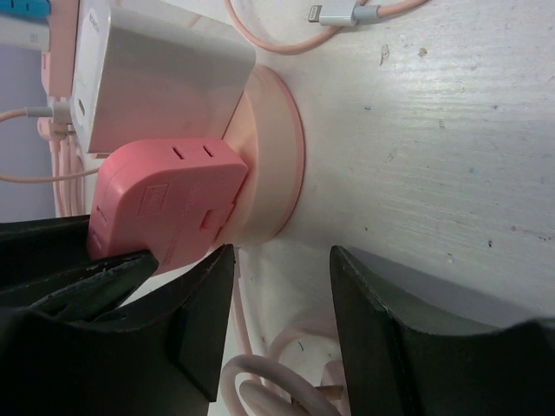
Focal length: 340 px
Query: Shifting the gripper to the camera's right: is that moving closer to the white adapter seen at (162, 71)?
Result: No.
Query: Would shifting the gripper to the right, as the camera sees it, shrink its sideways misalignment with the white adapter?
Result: No.
